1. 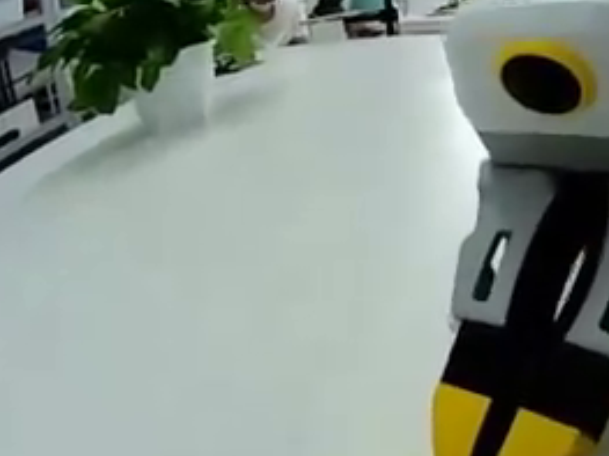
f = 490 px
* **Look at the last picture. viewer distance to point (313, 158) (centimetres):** 48.4
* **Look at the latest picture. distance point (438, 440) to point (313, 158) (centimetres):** 37.2
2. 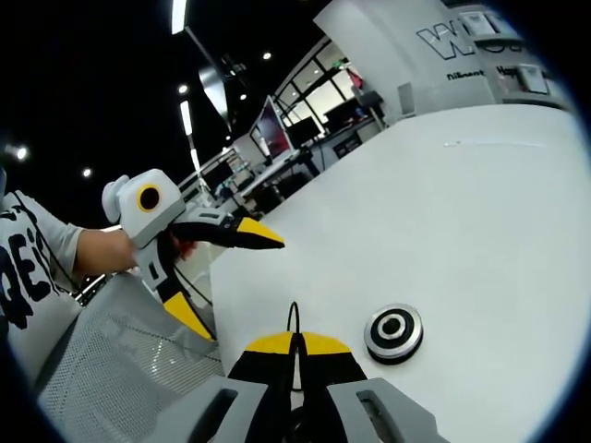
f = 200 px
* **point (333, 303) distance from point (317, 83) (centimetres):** 368.2
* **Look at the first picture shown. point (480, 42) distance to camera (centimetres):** 11.5
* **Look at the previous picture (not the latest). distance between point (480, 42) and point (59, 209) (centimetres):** 56.9
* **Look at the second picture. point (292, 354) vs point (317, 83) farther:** point (317, 83)
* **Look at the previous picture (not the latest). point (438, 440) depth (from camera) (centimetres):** 13.9
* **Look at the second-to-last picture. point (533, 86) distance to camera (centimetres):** 11.4
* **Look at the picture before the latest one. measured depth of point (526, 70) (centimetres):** 11.1
